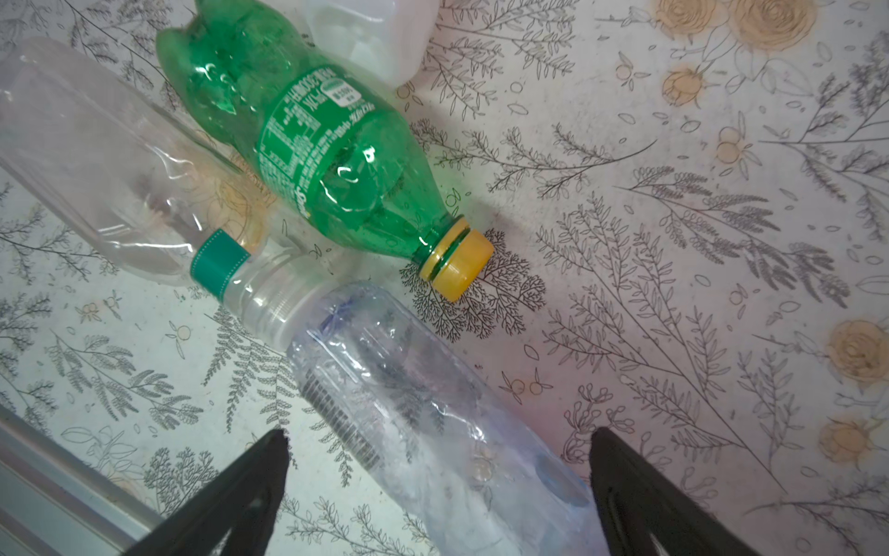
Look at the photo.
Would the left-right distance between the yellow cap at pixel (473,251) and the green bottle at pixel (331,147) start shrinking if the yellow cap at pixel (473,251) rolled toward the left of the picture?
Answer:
yes
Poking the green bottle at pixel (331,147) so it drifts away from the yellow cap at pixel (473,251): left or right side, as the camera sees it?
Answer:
right
